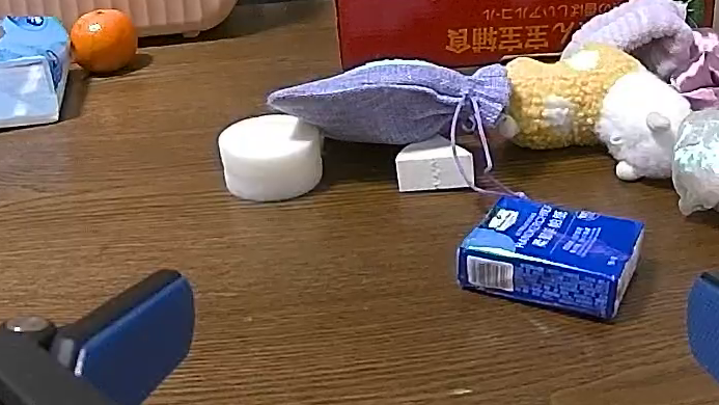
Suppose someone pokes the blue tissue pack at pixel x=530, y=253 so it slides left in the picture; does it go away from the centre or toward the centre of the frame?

Toward the centre.

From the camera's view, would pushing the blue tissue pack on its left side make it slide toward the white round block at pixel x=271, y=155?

No.

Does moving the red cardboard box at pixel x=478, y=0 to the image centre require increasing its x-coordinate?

No.

